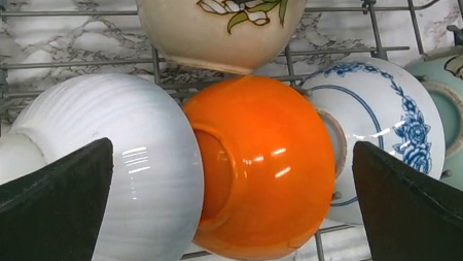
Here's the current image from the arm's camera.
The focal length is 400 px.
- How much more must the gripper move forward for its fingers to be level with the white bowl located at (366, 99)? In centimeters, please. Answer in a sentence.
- Only counting the approach direction, the white bowl located at (366, 99) is forward of the fingertip plane by 7.3 cm.
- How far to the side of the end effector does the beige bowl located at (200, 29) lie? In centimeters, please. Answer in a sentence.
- The left-right offset of the beige bowl located at (200, 29) with respect to the end effector is 2.2 cm left.
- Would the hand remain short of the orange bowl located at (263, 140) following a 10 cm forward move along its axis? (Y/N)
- N
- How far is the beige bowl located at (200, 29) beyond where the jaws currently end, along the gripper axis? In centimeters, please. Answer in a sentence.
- To be level with the beige bowl located at (200, 29), the gripper must still advance 9.5 cm.
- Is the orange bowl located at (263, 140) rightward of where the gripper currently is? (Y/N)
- Y
